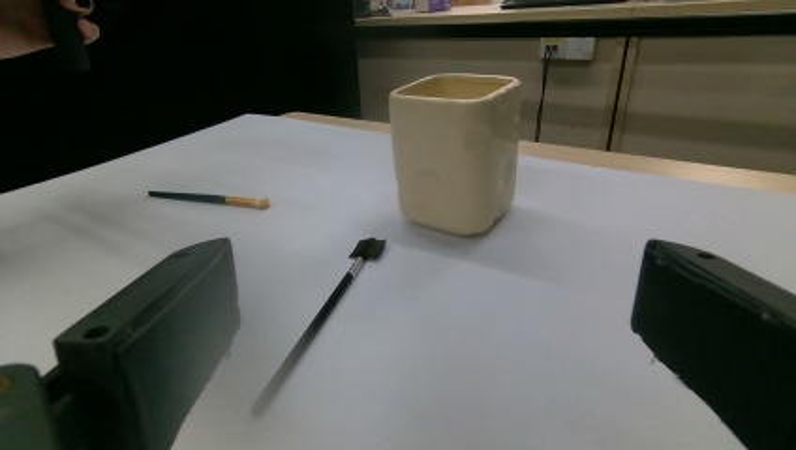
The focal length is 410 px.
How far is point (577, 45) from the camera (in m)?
1.35
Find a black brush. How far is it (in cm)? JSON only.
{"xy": [368, 248], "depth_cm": 31.9}
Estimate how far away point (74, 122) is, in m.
0.82
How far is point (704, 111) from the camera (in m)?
1.26
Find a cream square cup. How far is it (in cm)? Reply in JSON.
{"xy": [455, 109], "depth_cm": 27.1}
